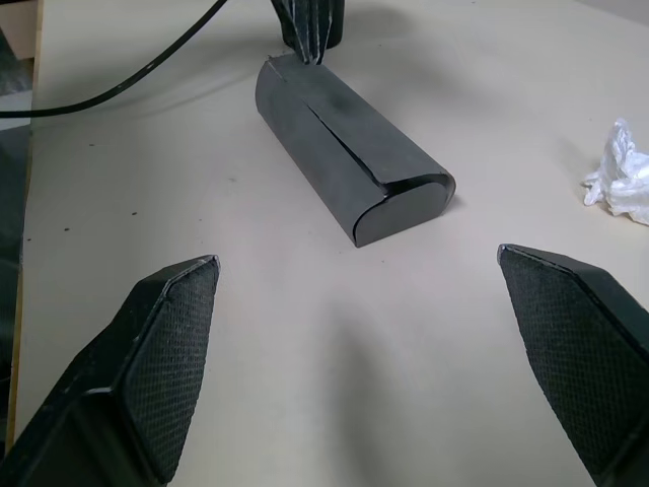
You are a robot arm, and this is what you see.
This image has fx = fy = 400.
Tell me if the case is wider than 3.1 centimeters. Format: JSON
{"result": true}
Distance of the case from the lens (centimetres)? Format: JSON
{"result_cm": 21.2}
